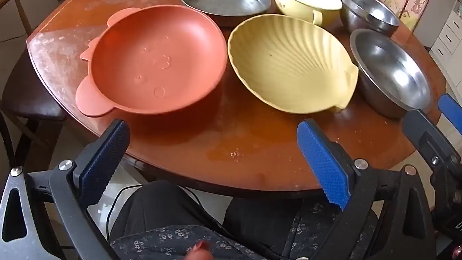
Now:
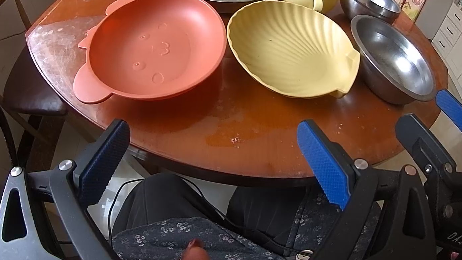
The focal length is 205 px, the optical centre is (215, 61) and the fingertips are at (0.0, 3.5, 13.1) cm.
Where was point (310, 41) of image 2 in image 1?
[309, 56]
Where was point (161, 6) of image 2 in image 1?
[163, 19]
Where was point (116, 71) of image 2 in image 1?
[118, 84]
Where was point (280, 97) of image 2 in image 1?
[279, 113]
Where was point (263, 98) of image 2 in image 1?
[262, 114]
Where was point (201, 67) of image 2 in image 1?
[203, 83]
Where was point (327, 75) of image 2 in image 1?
[325, 91]
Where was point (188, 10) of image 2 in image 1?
[189, 24]
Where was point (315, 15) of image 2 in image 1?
[315, 30]
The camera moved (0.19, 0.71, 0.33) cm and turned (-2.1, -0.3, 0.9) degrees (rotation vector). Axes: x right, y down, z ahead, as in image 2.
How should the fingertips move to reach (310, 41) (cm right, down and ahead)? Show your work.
Same point in image 1: (309, 56)
Lens distortion: small
With the camera's turn undone = (309, 56) rotated by (2.1, 0.3, -0.9) degrees = (310, 47)
Shift in y = 47 - 41 = 6 px, too small to triangulate
Depth by eye ≈ 22.4 cm
Right of the camera ≈ 11.3 cm
Down from the camera ≈ -2.4 cm
From the fingertips = (right, down, depth) - fingertips = (11.3, -2.4, 22.4) - (0.0, 3.5, 13.1) = (11.3, -5.9, 9.3) cm
Is that point where the fingertips would close? no
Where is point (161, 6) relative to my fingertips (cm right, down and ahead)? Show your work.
Same point in image 1: (163, 19)
Lens distortion: small
With the camera's turn undone = (163, 19) rotated by (2.1, 0.3, -0.9) degrees = (163, 12)
Shift in y = 12 - 6 = 6 px, too small to triangulate
Depth by eye ≈ 24.1 cm
Right of the camera ≈ -6.7 cm
Down from the camera ≈ -6.8 cm
From the fingertips = (right, down, depth) - fingertips = (-6.7, -6.8, 24.1) - (0.0, 3.5, 13.1) = (-6.7, -10.3, 11.0) cm
Is that point where the fingertips would close? no
